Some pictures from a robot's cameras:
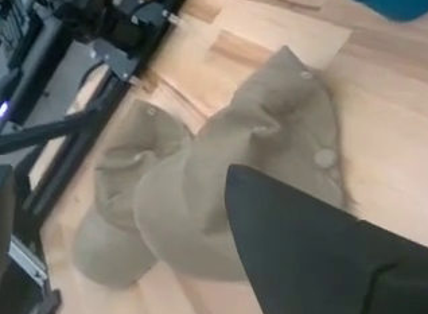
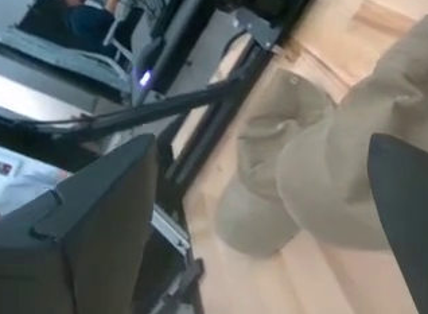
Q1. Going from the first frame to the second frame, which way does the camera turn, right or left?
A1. left

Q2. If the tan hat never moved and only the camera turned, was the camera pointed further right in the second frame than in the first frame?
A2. no

